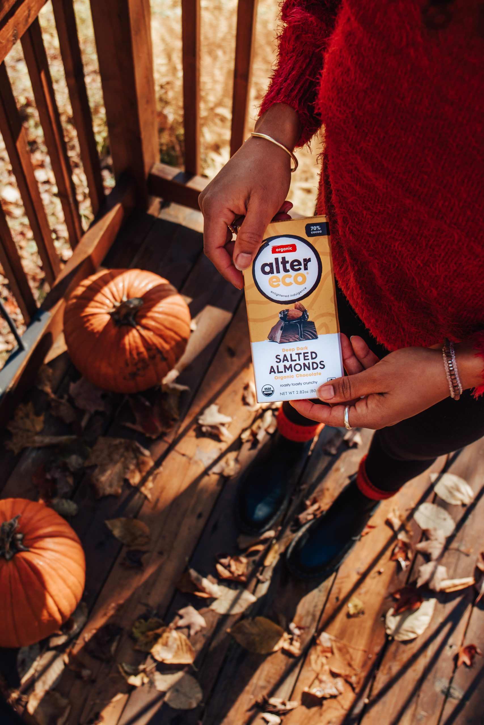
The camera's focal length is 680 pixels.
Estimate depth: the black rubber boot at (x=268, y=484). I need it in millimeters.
~1050 millimeters
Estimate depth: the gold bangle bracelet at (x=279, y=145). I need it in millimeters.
~667 millimeters
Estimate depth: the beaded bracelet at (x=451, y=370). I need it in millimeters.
~614 millimeters
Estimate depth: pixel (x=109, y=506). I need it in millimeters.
~1056 millimeters
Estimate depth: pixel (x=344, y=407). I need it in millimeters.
~700 millimeters
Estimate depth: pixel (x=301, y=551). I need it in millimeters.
~1008 millimeters
